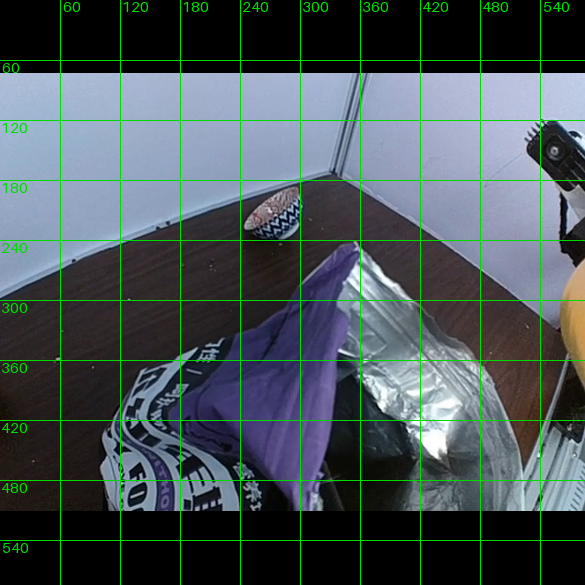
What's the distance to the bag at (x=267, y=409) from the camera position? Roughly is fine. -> It's about 4in away.
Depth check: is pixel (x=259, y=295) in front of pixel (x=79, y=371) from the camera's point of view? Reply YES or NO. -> NO
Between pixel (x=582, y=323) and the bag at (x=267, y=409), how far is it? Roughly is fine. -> Approximately 3in.
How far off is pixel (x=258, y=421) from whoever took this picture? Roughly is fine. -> I'd say 3in.
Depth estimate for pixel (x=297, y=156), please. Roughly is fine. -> Around 32in.
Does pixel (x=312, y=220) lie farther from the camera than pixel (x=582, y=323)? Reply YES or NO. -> YES
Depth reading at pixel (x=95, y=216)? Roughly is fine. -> Somewhere near 21in.
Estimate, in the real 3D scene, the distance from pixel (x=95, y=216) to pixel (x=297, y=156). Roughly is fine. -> ~19in
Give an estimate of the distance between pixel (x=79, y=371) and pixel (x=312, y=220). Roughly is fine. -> roughly 20in
